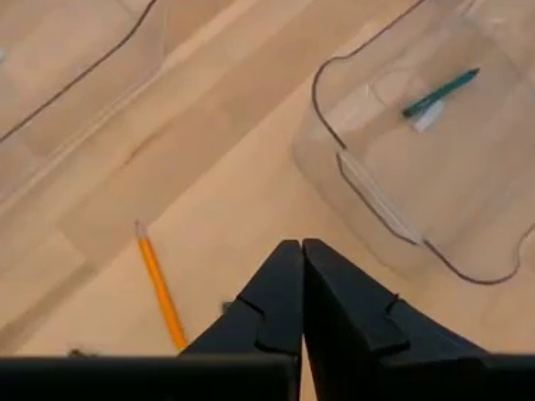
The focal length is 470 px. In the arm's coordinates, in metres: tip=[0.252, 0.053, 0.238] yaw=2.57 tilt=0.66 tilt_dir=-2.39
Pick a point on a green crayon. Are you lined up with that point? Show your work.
Green crayon: pixel (440, 92)
Spot straight below the gripper: (207, 307)
Offset right in the image ≈ 0.203 m
Offset up in the image ≈ 0.187 m
Image right, in the arm's axes = (cos(yaw), sin(yaw)) = (cos(2.57), sin(2.57)) = (-0.841, 0.541)
Image up, in the arm's axes = (-sin(yaw), cos(yaw)) = (-0.541, -0.841)
Move = offset right · image right + offset up · image up = 0.203 · (-0.841, 0.541) + 0.187 · (-0.541, -0.841) = (-0.272, -0.047) m
Target = tip + move = (0.252, 0.053) + (-0.272, -0.047) = (-0.020, 0.006) m
Distance to move = √((-0.272)² + (-0.047)²) = 0.276 m
Lined up (within 0.02 m)? 0.276 ≥ 0.02, so no
